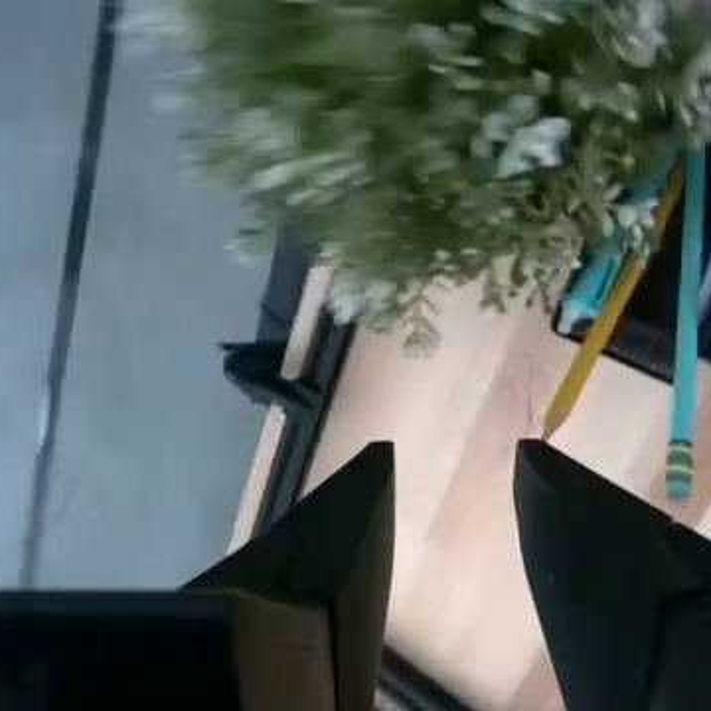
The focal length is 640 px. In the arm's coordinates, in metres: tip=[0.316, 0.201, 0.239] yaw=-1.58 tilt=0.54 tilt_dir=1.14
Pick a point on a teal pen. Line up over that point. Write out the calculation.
Teal pen: pixel (688, 336)
Going straight down, the gripper lands at: (659, 340)
Gap right in the picture ~ 0.023 m
Gap up in the picture ~ 0.012 m
Picture right, in the arm's axes = (cos(yaw), sin(yaw)) = (cos(-1.58), sin(-1.58)) = (-0.009, -1.000)
Picture up, in the arm's axes = (-sin(yaw), cos(yaw)) = (1.000, -0.009)
Move = gap right * picture right + gap up * picture up = 0.023 * (-0.009, -1.000) + 0.012 * (1.000, -0.009) = (0.012, -0.023) m
Target = tip + move = (0.316, 0.201) + (0.012, -0.023) = (0.328, 0.178) m
Length of the move = sqrt(0.012**2 + (-0.023)**2) = 0.026 m
Lined up before the move (within 0.02 m)? 0.026 >= 0.02, so no
